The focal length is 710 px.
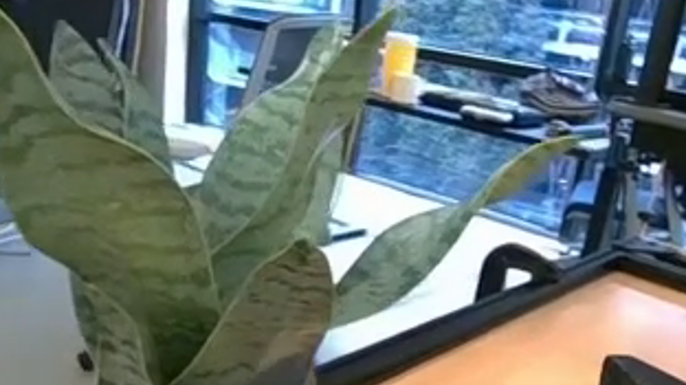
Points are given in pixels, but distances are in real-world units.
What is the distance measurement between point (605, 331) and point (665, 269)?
0.638 ft

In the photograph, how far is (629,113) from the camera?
1183 mm

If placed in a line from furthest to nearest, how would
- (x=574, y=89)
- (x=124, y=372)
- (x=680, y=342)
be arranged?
1. (x=574, y=89)
2. (x=680, y=342)
3. (x=124, y=372)

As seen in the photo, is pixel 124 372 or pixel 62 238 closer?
pixel 62 238

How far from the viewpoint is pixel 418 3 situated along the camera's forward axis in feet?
13.13

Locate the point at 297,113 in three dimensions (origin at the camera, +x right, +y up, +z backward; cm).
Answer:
(-1.3, 2.3, -21.7)

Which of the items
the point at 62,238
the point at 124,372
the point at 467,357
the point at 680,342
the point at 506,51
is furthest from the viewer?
the point at 506,51

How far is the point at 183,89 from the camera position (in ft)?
15.84

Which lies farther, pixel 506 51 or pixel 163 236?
pixel 506 51

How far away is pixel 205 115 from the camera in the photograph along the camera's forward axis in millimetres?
4807

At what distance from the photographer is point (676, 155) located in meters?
1.14

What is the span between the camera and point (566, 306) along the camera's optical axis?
2.195 ft

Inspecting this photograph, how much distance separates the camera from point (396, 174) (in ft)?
12.45

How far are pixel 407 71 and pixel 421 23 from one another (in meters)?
1.30

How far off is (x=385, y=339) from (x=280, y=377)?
43.8 centimetres

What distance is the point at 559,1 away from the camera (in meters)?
3.53

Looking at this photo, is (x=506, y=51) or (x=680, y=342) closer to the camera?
(x=680, y=342)

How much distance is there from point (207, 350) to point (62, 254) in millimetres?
47

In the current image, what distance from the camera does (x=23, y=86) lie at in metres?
0.16

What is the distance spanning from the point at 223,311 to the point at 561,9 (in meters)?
3.62

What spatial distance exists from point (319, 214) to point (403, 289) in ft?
0.16

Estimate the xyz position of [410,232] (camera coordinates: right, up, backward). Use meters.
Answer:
(0.023, -0.013, -0.235)

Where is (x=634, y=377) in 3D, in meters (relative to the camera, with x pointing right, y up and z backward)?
(0.039, -0.024, -0.090)
